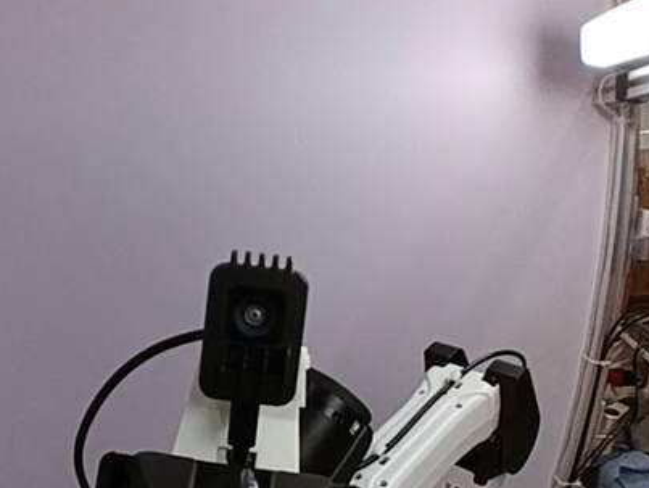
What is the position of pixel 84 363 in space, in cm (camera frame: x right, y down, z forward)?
(-31.3, 15.5, 65.9)

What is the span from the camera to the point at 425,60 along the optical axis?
0.640 m

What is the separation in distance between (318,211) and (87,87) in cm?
32.7

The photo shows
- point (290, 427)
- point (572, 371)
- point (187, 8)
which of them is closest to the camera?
point (290, 427)

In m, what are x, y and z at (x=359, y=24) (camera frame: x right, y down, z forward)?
(0.048, -0.265, 0.633)

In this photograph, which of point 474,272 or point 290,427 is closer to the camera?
point 290,427

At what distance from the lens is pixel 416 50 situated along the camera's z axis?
638mm

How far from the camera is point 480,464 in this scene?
0.437 m

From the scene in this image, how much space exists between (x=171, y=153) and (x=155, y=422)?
34.9cm

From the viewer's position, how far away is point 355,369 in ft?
2.214

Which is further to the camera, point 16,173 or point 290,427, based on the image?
point 16,173

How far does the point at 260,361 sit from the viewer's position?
0.191 meters

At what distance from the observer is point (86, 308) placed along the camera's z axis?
25.65 inches

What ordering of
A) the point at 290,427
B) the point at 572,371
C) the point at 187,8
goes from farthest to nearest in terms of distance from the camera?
the point at 572,371
the point at 187,8
the point at 290,427

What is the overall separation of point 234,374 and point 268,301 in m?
0.029

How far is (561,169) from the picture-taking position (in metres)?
0.661

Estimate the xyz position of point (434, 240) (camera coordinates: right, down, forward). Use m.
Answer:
(0.134, -0.005, 0.663)

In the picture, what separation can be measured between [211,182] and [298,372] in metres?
0.473

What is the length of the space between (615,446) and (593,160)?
42.5 centimetres

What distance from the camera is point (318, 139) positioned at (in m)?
0.645

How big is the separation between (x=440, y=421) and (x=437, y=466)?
33 millimetres

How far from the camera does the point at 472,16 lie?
25.06 inches
